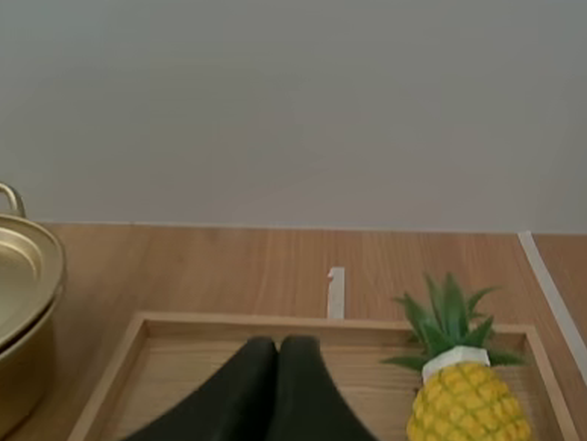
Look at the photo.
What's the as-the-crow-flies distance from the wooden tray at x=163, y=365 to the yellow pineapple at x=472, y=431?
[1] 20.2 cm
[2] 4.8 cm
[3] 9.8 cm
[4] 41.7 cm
[1] 20.2 cm
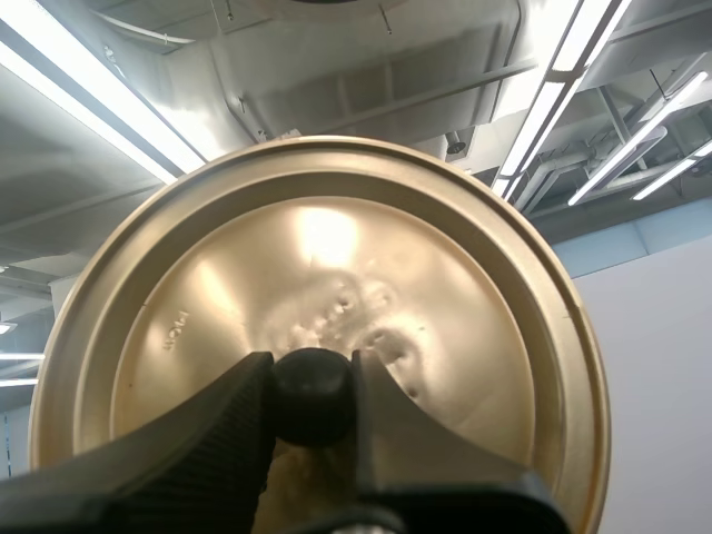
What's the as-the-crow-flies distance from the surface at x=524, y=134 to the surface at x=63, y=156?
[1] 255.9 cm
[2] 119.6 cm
[1] 255.9 cm
